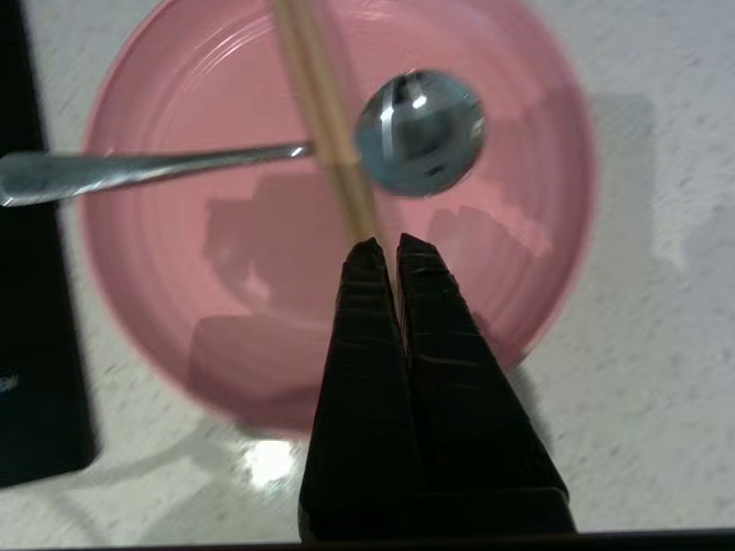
Operator: The point at (497,199) — depth? (Unit: millimeters)
Robot: 214 mm
Operator: what is distance between the point at (261,83) and the point at (335,236)
(Unit: millimeters)
Robot: 80 mm
Operator: depth of the point at (293,183)
(Unit: millimeters)
Robot: 221 mm
